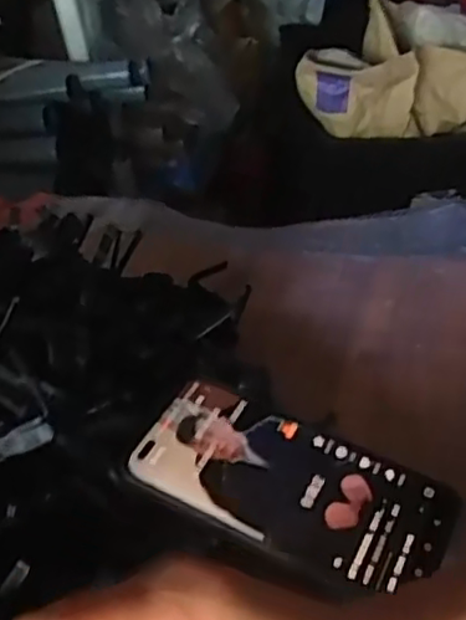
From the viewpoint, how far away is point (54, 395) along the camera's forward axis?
38.6cm

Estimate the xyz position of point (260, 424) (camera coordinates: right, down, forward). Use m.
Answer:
(0.015, 0.062, 0.409)

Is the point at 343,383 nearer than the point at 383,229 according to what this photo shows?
Yes

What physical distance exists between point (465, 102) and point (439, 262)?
73.6 centimetres

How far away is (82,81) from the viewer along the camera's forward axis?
35.23 inches

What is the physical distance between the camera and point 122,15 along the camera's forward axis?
111.8 centimetres

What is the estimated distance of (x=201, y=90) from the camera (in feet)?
4.146

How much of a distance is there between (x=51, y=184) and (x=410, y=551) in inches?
23.71

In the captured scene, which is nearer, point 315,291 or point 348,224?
point 315,291

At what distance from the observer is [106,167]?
3.590ft

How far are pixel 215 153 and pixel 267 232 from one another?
2.349 ft

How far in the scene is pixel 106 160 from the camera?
1.082 metres

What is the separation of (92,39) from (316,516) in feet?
2.838

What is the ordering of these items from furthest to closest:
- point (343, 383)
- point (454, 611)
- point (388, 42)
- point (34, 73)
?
point (388, 42)
point (34, 73)
point (343, 383)
point (454, 611)

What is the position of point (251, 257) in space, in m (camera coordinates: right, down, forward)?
(0.015, -0.041, 0.601)

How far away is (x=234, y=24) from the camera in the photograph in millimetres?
1435

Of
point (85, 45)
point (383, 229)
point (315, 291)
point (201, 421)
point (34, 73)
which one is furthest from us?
point (85, 45)

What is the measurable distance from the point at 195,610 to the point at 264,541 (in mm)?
166

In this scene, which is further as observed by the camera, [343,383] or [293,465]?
[343,383]

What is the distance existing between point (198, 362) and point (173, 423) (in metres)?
0.051

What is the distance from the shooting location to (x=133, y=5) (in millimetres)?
1143

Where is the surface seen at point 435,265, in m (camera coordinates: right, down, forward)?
(0.153, -0.034, 0.560)

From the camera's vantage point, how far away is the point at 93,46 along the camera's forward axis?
3.503 feet
